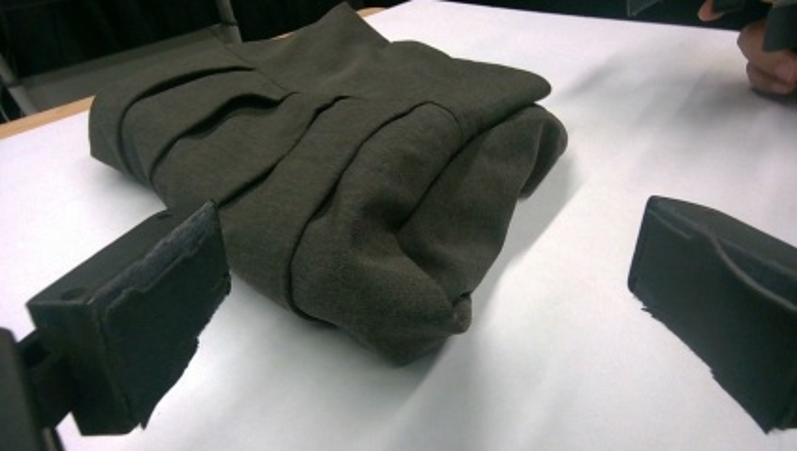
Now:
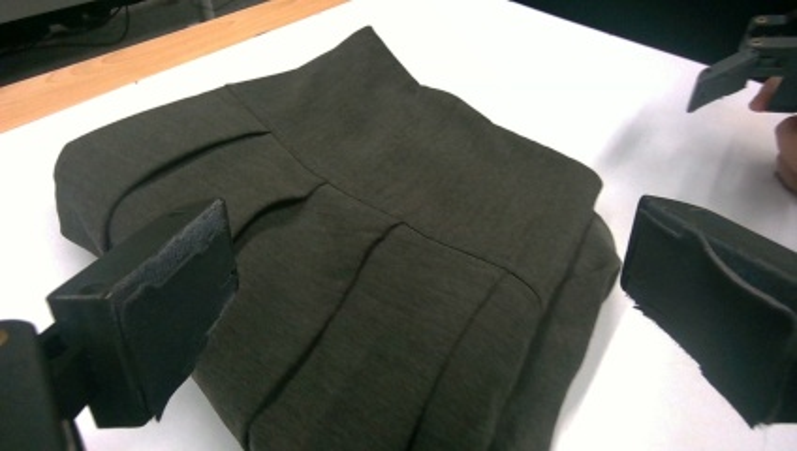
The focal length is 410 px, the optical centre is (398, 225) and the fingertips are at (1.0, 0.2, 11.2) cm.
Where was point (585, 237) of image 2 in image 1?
[522, 109]
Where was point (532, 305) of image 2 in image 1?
[448, 120]
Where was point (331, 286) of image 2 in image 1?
[287, 141]
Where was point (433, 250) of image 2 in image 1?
[369, 102]
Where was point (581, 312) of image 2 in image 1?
[513, 152]
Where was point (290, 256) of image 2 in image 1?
[260, 132]
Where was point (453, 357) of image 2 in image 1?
[368, 141]
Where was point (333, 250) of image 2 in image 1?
[292, 122]
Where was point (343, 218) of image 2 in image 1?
[304, 106]
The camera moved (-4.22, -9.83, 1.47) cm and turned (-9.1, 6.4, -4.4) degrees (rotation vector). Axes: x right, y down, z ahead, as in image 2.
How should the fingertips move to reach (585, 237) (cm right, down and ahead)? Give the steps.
Match in image 1: (522, 109)
Lens distortion: small
Without the rotation = (522, 109) rotated by (9.1, -6.4, 4.4) degrees = (490, 48)
Disparity in y = 48 - 237 = -189 px
Pixels from centre = 48 - 225 = -177 px
Depth = (focal length * move down - pixels from centre * move ahead) / disparity = (410 * (-9.83) - (-177) * 1.47) / (-189) = (-4030.3 - (-260.19)) / (-189) = -3770.11 / (-189) = 19.9 cm
Right of the camera = (x - centre x) * depth / focal length = (585 - 398) * 19.9 / 410 = 9.1 cm
Down from the camera = (y - centre y) * depth / focal length = (237 - 225) * 19.9 / 410 = 0.6 cm
Offset = (right, down, depth) - fingertips = (9.1, 0.6, 19.9) - (1.0, 0.2, 11.2) = (8.1, 0.4, 8.7) cm
Is that point where the fingertips would close? no
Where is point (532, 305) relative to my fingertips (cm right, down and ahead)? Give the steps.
Match in image 1: (448, 120)
Lens distortion: small
Without the rotation = (448, 120) rotated by (9.1, -6.4, 4.4) degrees = (414, 51)
Disparity in y = 51 - 305 = -254 px
Pixels from centre = 51 - 225 = -174 px
Depth = (focal length * move down - pixels from centre * move ahead) / disparity = (410 * (-9.83) - (-174) * 1.47) / (-254) = (-4030.3 - (-255.78)) / (-254) = -3774.52 / (-254) = 14.9 cm
Right of the camera = (x - centre x) * depth / focal length = (532 - 398) * 14.9 / 410 = 4.9 cm
Down from the camera = (y - centre y) * depth / focal length = (305 - 225) * 14.9 / 410 = 2.9 cm
Offset = (right, down, depth) - fingertips = (4.9, 2.9, 14.9) - (1.0, 0.2, 11.2) = (3.9, 2.7, 3.7) cm
Is that point where the fingertips would close? no
